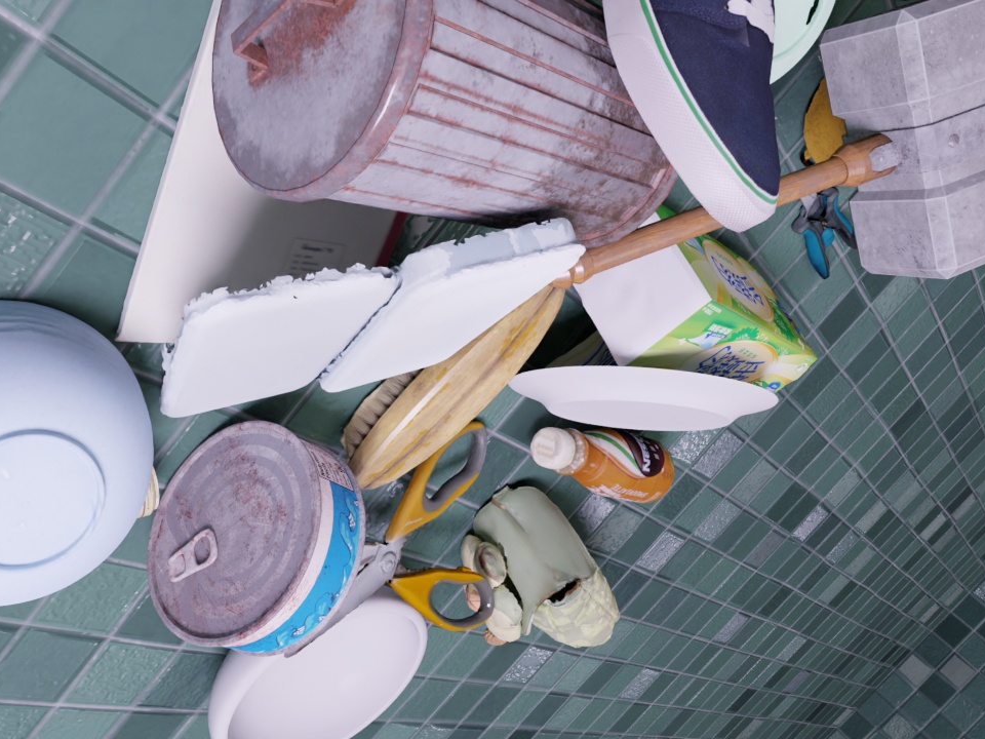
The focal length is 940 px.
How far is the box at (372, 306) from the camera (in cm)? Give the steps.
Edges: (163, 351), (576, 263)
True span across the line of sight ≈ 21.6 cm
Apparent span = √((576 − 163)² + (351 − 263)²) = 422 px
Distance from the camera = focal length × true span ÷ apparent span = 940 × 21.6 ÷ 422 = 48.1 cm
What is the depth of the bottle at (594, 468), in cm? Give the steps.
Edges: (530, 443), (673, 479)
True span across the line of sight ≈ 12.6 cm
Apparent span = √((673 − 530)² + (479 − 443)²) = 147 px
Distance from the camera = focal length × true span ÷ apparent span = 940 × 12.6 ÷ 147 = 80.6 cm
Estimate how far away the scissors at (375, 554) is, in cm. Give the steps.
Edges: (467, 425), (308, 645)
True span across the line of sight ≈ 19.4 cm
Apparent span = √((467 − 308)² + (645 − 425)²) = 271 px
Distance from the camera = focal length × true span ÷ apparent span = 940 × 19.4 ÷ 271 = 67.3 cm
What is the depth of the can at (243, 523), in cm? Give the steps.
Edges: (255, 421), (255, 654)
True span across the line of sight ≈ 13.6 cm
Apparent span = 654 − 421 = 233 px
Distance from the camera = focal length × true span ÷ apparent span = 940 × 13.6 ÷ 233 = 54.9 cm
